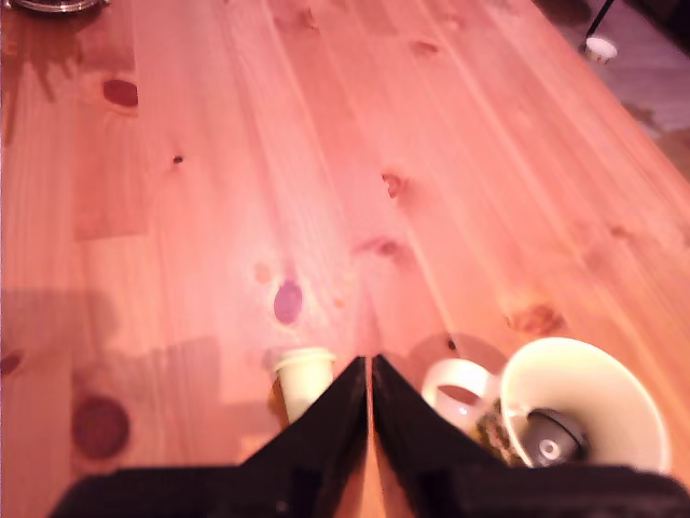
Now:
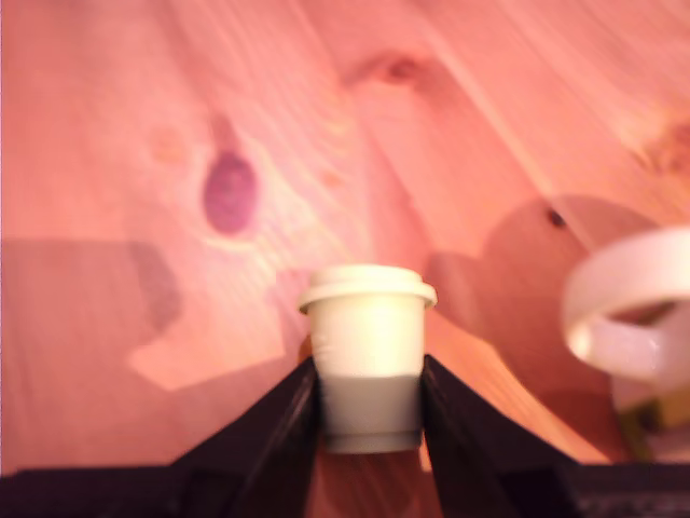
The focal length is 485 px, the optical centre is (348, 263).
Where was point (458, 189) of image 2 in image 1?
[404, 320]
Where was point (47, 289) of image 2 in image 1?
[199, 335]
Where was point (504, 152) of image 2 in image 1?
[433, 304]
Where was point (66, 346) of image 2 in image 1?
[204, 363]
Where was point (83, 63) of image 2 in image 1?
[226, 221]
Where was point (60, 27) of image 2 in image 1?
[217, 199]
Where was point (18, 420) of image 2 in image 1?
[180, 392]
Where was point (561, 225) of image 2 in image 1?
[453, 348]
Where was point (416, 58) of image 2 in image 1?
[398, 243]
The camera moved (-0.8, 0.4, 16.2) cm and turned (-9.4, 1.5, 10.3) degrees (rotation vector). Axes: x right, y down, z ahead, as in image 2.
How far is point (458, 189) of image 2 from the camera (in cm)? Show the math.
In image 1: (404, 320)
Lens distortion: small
Without the rotation = (404, 320) rotated by (9.4, -1.5, -10.3) degrees = (393, 231)
Disparity in x = 393 - 458 = -65 px
Pixels from centre = 393 - 348 = 45 px
Depth = (focal length · move right - pixels from centre · move ahead) / disparity = (485 · (-0.8) - 45 · 16.2) / (-65) = (-388 - 729) / (-65) = -1117 / (-65) = 17.2 cm
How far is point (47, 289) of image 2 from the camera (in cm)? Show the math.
In image 1: (199, 335)
Lens distortion: small
Without the rotation = (199, 335) rotated by (9.4, -1.5, -10.3) degrees = (196, 282)
Disparity in x = 196 - 47 = 149 px
Pixels from centre = 196 - 348 = -152 px
Depth = (focal length · move right - pixels from centre · move ahead) / disparity = (485 · (-0.8) - (-152) · 16.2) / 149 = (-388 - (-2462.4)) / 149 = 2074.4 / 149 = 13.9 cm
